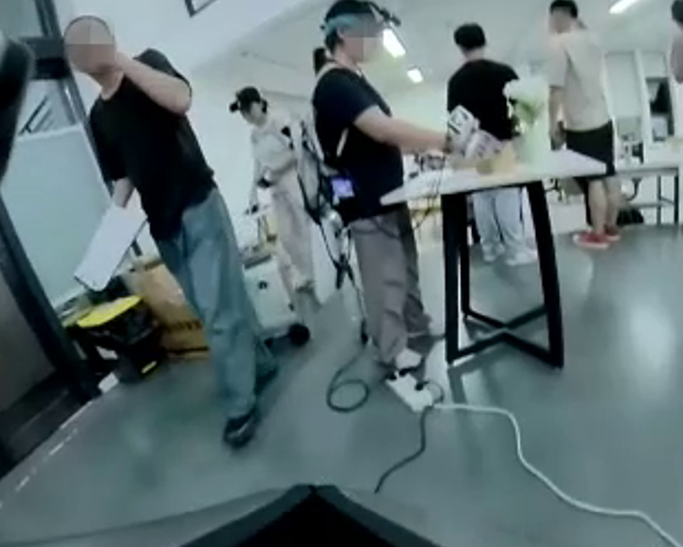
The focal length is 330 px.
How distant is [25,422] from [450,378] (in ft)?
8.177

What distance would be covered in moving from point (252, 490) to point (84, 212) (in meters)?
2.496

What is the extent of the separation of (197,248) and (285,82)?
14.169 feet

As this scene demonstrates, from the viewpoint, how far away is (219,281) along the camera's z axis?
1.166 meters

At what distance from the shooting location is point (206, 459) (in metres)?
1.128

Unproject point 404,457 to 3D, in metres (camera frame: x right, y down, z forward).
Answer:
(0.205, 0.567, 0.936)

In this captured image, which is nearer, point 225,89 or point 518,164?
point 518,164

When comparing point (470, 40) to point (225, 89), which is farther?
point (225, 89)

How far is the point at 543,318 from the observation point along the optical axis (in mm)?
1438

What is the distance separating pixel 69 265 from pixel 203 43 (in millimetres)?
2400

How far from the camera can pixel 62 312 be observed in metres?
1.942

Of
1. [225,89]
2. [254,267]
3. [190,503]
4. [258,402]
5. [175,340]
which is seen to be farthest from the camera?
[225,89]

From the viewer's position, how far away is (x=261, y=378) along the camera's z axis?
163.1 centimetres

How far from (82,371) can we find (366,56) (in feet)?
8.006

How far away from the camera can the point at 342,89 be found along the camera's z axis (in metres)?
1.084

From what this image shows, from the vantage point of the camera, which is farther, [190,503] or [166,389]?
[166,389]

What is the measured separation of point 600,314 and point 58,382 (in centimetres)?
319.9

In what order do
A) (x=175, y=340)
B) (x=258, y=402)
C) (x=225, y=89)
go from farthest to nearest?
(x=225, y=89), (x=175, y=340), (x=258, y=402)

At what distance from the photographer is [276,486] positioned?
37.04 inches

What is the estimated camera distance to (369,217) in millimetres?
1230

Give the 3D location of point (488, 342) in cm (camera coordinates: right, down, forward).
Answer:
(62.2, 27.9, 133.7)

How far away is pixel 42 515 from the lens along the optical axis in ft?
2.987

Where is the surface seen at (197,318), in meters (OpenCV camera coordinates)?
(-0.902, 0.267, 1.962)
